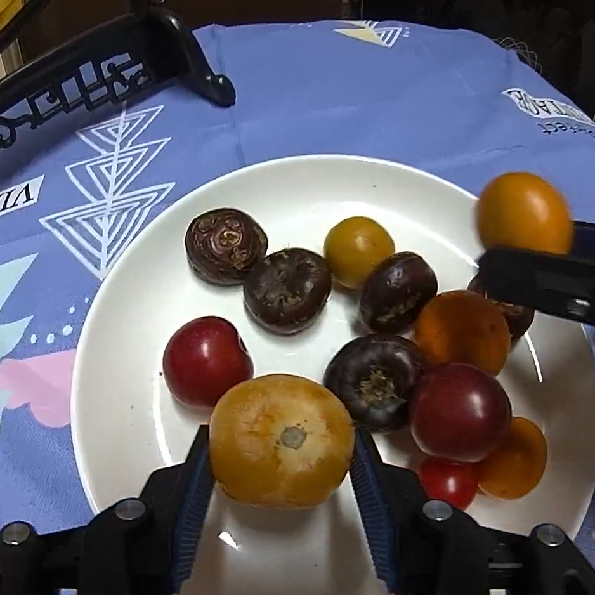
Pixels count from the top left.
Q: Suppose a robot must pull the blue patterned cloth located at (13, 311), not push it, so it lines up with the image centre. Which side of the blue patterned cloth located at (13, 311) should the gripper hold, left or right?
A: right
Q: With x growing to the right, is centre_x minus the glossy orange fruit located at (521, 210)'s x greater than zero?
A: no
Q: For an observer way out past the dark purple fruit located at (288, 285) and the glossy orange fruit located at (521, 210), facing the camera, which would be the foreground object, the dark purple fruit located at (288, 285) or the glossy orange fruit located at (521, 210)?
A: the dark purple fruit
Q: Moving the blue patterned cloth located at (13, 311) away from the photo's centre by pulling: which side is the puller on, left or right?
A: left
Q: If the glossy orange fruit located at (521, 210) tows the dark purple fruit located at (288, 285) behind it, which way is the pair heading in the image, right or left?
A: right
